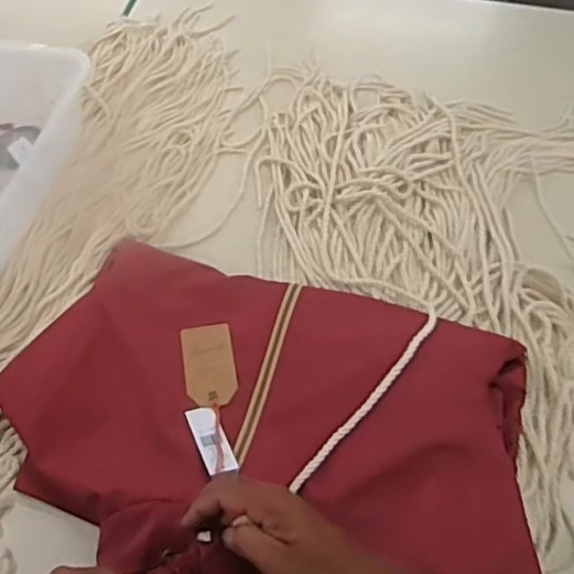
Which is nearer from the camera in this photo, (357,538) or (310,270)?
(357,538)

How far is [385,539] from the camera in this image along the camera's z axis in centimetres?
59.4

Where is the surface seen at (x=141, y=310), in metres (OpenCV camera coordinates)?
(-0.175, 0.028, 0.742)

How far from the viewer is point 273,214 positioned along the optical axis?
89.8 centimetres

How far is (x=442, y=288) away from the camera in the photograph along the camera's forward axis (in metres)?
0.823

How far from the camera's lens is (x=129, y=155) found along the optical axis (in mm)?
902

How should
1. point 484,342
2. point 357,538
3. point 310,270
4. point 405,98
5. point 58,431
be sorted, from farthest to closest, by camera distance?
point 405,98, point 310,270, point 484,342, point 58,431, point 357,538

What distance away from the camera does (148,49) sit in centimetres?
101.8

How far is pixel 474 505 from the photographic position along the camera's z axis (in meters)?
0.632

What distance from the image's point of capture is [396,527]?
60.1cm

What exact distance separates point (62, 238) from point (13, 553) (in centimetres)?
39.4

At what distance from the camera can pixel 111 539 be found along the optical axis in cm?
61.1

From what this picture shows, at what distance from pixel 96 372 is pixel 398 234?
41.9 cm

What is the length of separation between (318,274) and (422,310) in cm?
12.8

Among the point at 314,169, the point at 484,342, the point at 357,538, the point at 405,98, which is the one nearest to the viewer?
the point at 357,538

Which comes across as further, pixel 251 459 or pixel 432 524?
pixel 251 459

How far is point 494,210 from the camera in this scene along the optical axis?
0.910 meters

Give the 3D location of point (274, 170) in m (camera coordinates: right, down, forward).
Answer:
(-0.021, -0.171, 0.933)

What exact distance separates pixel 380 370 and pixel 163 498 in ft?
0.874

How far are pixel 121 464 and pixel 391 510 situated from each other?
0.892 ft

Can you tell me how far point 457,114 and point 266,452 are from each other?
0.610 metres

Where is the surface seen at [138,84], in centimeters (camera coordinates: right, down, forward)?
(-23.5, -32.2, 96.7)

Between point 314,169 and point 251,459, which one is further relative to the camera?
point 314,169
